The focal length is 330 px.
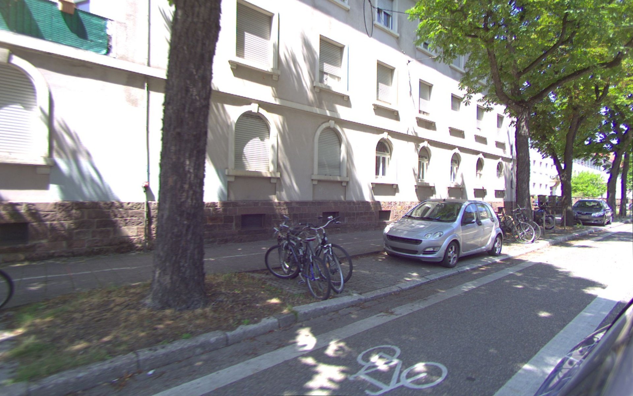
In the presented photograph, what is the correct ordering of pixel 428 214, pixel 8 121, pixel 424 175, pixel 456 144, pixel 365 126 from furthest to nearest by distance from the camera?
1. pixel 456 144
2. pixel 424 175
3. pixel 365 126
4. pixel 428 214
5. pixel 8 121

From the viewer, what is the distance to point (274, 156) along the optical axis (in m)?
9.88

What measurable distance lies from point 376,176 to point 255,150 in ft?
18.6

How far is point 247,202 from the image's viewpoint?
9293mm

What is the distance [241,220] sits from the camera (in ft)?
30.7

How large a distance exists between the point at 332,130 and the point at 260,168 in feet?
10.8

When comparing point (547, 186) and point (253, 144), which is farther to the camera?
point (547, 186)

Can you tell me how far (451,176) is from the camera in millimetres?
17460

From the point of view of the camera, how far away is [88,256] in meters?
6.87

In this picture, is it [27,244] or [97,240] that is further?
[97,240]

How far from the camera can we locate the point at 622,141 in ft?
75.9

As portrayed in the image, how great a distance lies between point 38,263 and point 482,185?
1998 cm

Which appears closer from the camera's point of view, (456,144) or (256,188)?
(256,188)

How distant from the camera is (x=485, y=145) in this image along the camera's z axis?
64.4 feet

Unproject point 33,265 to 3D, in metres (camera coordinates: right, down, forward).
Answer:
(-5.01, 1.23, 5.88)

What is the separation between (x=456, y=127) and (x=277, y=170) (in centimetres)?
1161

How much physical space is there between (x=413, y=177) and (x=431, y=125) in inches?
115

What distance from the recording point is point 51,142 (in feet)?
21.4

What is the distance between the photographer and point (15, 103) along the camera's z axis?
6.28 meters

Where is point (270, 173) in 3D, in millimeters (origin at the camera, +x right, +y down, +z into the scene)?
(-1256, -584, 9743)

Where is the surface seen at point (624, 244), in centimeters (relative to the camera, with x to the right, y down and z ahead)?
(1040, 160, 1089)

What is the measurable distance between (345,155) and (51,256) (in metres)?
8.68

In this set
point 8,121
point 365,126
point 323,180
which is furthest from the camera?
point 365,126
